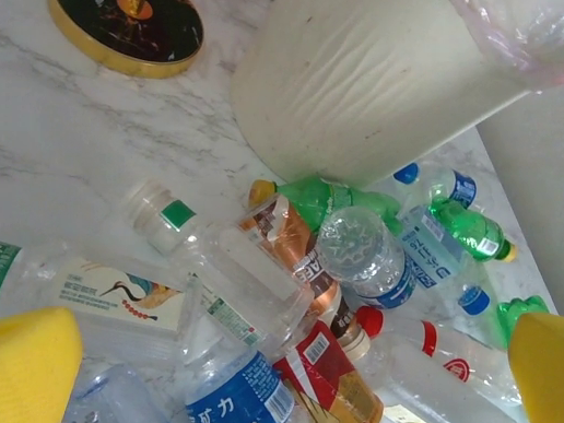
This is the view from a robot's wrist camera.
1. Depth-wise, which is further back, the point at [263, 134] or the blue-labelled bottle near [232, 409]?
the point at [263, 134]
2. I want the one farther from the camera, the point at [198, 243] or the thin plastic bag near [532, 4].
the point at [198, 243]
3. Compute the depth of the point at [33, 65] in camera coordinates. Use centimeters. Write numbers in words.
thirty-seven centimetres
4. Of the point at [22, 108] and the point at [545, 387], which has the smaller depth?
the point at [545, 387]
